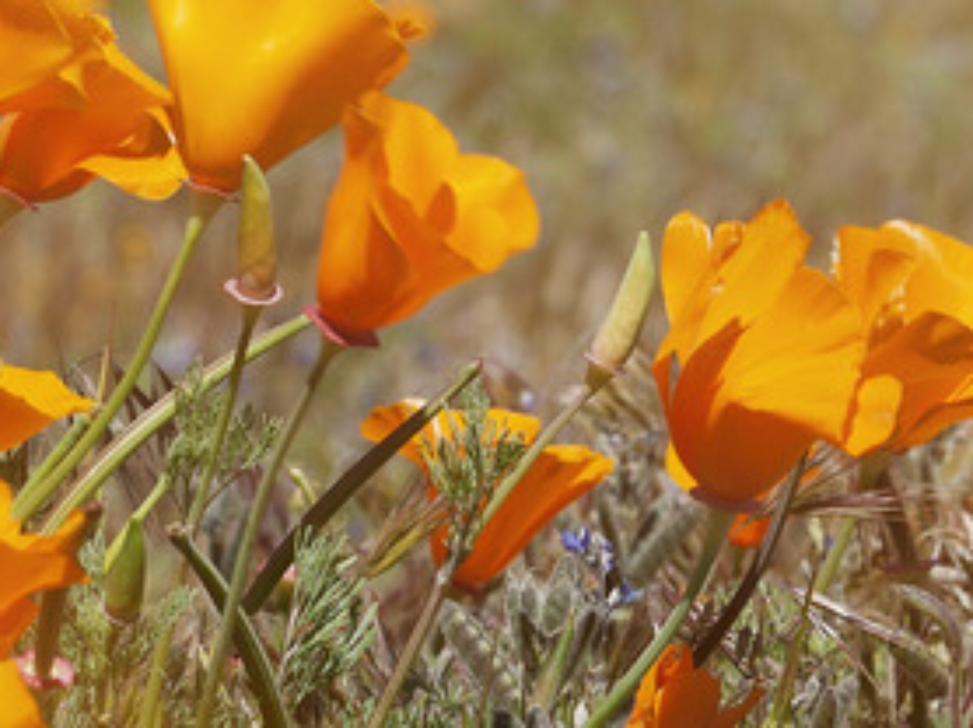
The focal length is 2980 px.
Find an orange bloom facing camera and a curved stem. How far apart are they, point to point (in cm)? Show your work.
Orange bloom facing camera: pixel (750, 355), depth ≈ 42.1 cm
Curved stem: pixel (659, 638), depth ≈ 44.1 cm
Gap in the image plane ≈ 4.4 cm
Depth gap = 44.1 - 42.1 = 2.0 cm
Straight-line distance = √(gap in the image plane² + depth gap²) = √(4.4² + 2.0²) = 4.8 cm
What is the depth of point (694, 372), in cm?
42.9
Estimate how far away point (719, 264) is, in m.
0.435
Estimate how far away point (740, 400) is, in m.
0.424
